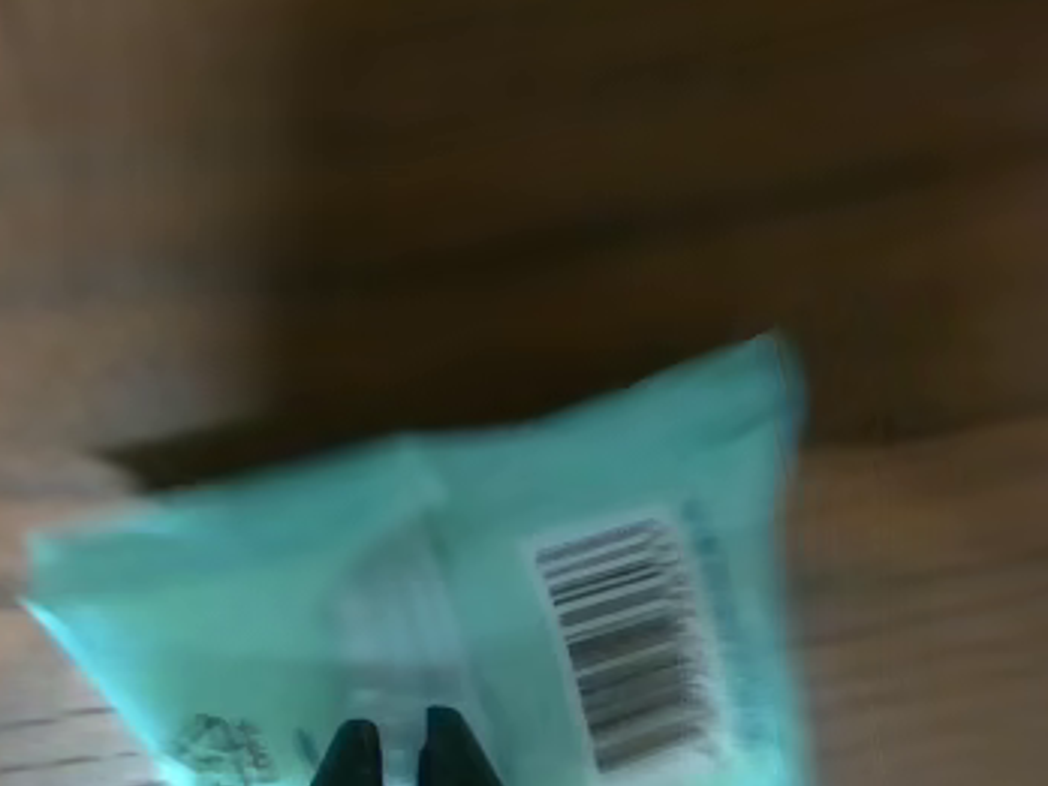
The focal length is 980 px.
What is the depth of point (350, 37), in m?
0.114
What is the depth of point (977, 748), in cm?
12.5
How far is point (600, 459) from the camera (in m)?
0.117
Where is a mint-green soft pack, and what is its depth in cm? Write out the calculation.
Position in the image: (519, 573)
Endpoints: (116, 706), (786, 664)
Span in the image = sqrt((786 - 116)^2 + (706 - 664)^2) = 671 px
Actual span ≈ 8.6 cm
Depth = focal length * actual span / span in the image = 980 * 8.6 / 671 = 12.6 cm
